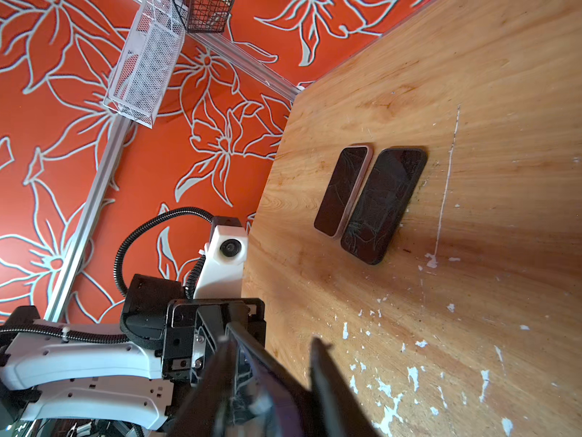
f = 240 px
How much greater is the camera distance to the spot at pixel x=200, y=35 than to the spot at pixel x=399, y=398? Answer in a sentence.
Relative to the spot at pixel x=399, y=398, the spot at pixel x=200, y=35 is further back by 16.0 inches.

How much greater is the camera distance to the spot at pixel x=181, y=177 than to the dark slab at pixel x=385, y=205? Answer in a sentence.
Relative to the dark slab at pixel x=385, y=205, the spot at pixel x=181, y=177 is further back by 14.3 inches.

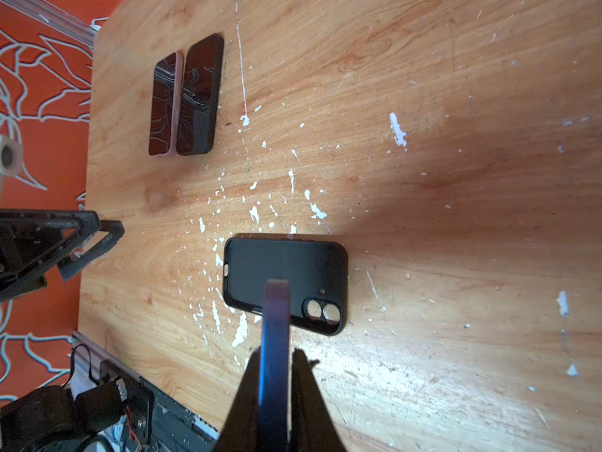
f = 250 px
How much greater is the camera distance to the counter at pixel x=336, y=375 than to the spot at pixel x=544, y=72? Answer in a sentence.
Relative to the spot at pixel x=544, y=72, the counter at pixel x=336, y=375 is further back by 2.4 inches.

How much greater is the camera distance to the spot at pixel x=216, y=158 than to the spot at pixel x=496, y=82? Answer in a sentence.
Relative to the spot at pixel x=496, y=82, the spot at pixel x=216, y=158 is further back by 5.8 inches.

